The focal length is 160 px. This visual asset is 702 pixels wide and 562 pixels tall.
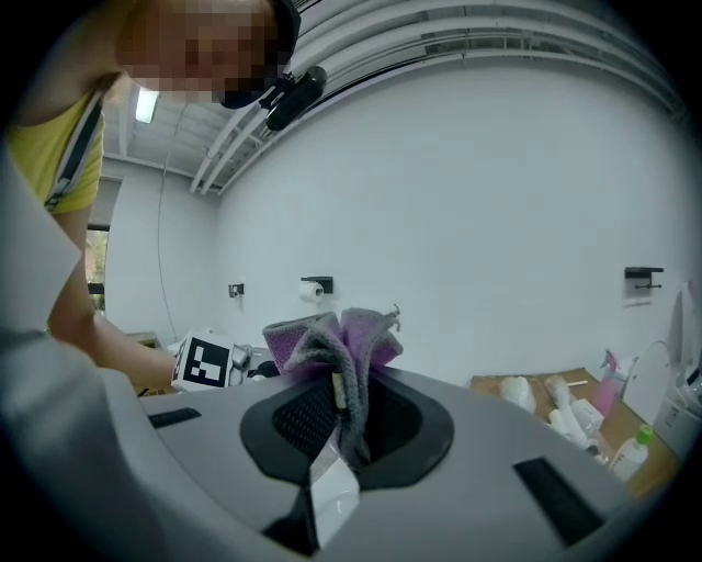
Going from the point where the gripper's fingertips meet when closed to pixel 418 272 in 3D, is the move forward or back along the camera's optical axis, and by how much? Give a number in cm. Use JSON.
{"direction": "forward", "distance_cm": 59.4}

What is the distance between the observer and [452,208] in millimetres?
620

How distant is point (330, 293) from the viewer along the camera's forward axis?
0.938 m

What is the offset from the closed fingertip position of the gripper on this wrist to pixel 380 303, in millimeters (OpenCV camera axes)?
(143, 49, 683)

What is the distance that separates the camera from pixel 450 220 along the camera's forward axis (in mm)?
627

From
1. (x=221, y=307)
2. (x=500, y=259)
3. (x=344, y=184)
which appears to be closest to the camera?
(x=500, y=259)

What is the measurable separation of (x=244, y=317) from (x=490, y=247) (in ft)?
6.415

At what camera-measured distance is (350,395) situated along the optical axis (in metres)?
0.083

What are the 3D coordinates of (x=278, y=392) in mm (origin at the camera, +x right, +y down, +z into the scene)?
(-36, 53, 68)

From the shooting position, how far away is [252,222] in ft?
4.631

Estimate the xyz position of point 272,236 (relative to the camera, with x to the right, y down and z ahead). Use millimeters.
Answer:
(-635, -367, 1232)

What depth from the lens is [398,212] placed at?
741 mm

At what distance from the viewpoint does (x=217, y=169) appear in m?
1.441

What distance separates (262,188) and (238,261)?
2.594 ft

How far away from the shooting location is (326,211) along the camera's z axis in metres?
0.958

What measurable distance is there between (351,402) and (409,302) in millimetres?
689

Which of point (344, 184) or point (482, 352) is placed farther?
point (344, 184)

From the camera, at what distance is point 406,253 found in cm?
72.6

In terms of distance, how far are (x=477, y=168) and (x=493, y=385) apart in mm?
909

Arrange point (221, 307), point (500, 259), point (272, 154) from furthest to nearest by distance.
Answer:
point (221, 307), point (272, 154), point (500, 259)

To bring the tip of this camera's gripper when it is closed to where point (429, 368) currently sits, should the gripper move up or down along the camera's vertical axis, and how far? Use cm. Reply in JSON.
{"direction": "down", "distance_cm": 33.7}

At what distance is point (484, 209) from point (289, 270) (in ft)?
3.826

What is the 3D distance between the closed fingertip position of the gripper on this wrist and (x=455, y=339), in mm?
703

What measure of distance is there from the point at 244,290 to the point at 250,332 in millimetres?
414

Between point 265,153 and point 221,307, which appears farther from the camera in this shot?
point 221,307

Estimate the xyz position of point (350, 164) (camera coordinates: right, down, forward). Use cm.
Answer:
(-0.8, -71.1, 87.4)

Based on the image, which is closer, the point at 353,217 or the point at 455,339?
the point at 455,339
